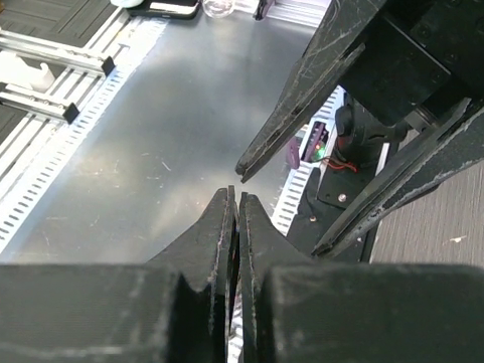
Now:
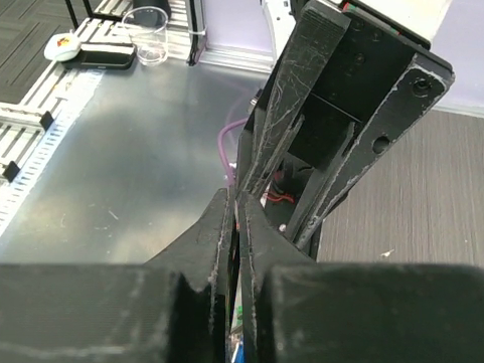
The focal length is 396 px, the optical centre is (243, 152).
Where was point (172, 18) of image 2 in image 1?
out of view
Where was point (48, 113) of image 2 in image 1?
[110, 58]
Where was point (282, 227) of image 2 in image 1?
[341, 197]
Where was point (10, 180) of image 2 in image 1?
[69, 122]
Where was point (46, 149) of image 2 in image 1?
[106, 94]
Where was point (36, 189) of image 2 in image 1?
[93, 133]
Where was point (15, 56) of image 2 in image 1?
[85, 10]
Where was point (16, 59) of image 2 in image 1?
[86, 13]
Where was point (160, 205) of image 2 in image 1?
[214, 161]
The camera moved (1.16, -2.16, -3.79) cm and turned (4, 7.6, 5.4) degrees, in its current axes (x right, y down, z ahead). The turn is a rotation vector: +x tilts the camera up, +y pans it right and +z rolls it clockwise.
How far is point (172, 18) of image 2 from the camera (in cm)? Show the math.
Match in image 1: out of view, so can't triangulate
Depth ≈ 91.5 cm
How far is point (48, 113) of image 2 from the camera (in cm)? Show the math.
Match in image 1: (110, 58)
Lens distortion: small
With the camera's turn undone = (110, 58) rotated by (-4, -7.6, -5.4) degrees = (43, 98)
Parallax in y = 98 - 113 = -15 px
Pixels from centre = 98 - 152 = -54 px
Depth = (focal length * move down - pixels from centre * move ahead) / parallax = (396 * (-2.16) - (-54) * (-3.79)) / (-15) = (-855.36 - 204.66) / (-15) = -1060.02 / (-15) = 70.7 cm
